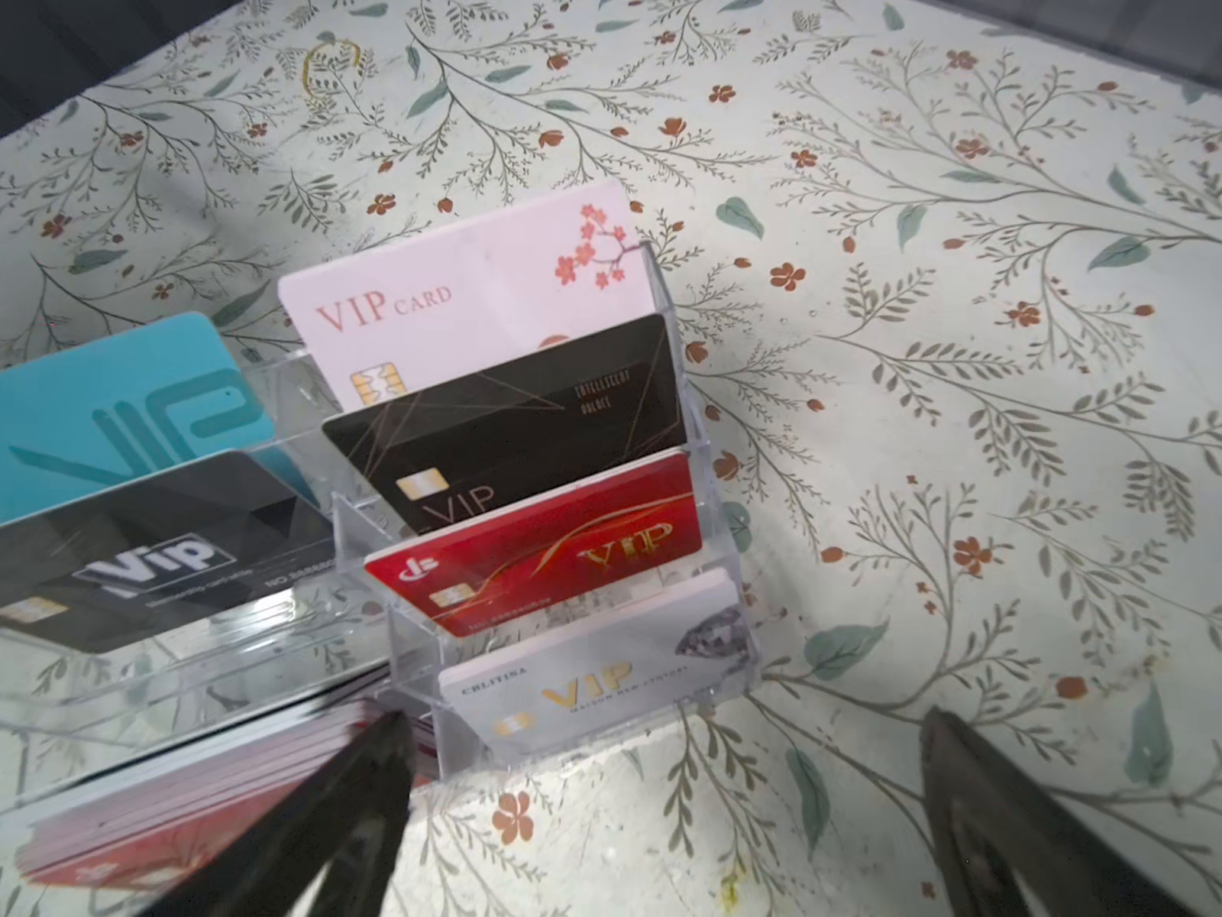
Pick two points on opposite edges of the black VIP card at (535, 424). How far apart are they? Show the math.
True span ≈ 8.5 cm
Edges: (367, 479), (676, 378)
Apparent span = √((676 - 367)² + (479 - 378)²) = 325 px
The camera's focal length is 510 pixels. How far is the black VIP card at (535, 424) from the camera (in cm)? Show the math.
Depth = focal length × true span / apparent span = 510 × 8.5 / 325 = 13.3 cm
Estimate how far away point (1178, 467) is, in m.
0.200
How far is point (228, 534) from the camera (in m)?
0.137
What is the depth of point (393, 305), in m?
0.124
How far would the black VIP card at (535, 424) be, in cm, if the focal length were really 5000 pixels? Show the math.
Depth = focal length × true span / apparent span = 5000 × 8.5 / 325 = 130.8 cm
